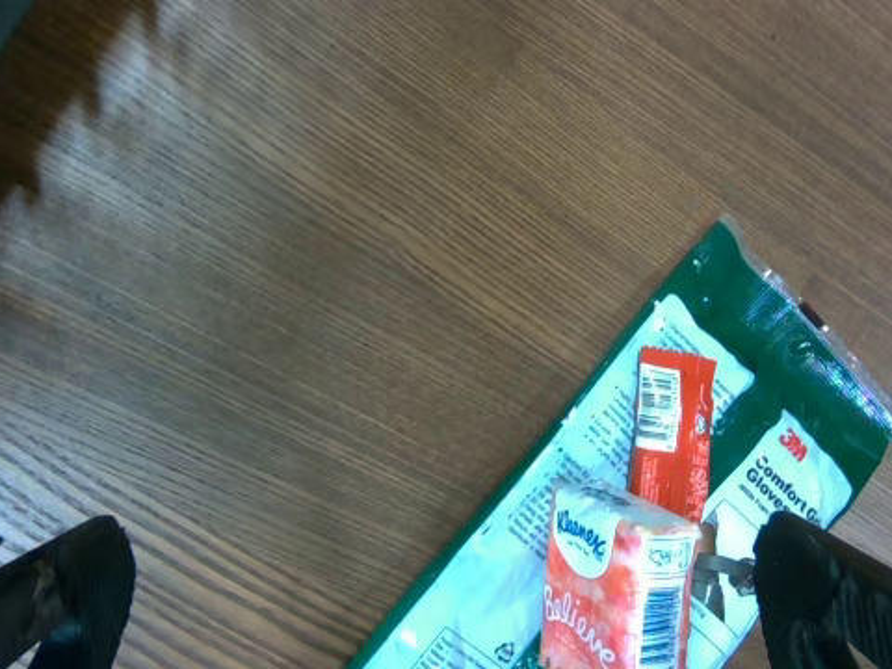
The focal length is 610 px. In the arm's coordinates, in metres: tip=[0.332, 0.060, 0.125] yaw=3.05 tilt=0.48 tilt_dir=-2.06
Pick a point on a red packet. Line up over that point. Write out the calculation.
Red packet: pixel (675, 406)
Where the gripper would land: (372, 418)
Error right in the picture ≈ 0.114 m
Error up in the picture ≈ 0.005 m
Picture right, in the arm's axes = (cos(yaw), sin(yaw)) = (cos(3.05), sin(3.05)) = (-0.996, 0.091)
Picture up, in the arm's axes = (-sin(yaw), cos(yaw)) = (-0.091, -0.996)
Move = error right × picture right + error up × picture up = 0.114 × (-0.996, 0.091) + 0.005 × (-0.091, -0.996) = (-0.114, 0.005) m
Target = tip + move = (0.332, 0.060) + (-0.114, 0.005) = (0.218, 0.065) m
Length of the move = √((-0.114)² + 0.005²) = 0.114 m
Lined up before the move (within 0.02 m)? 0.114 ≥ 0.02, so no
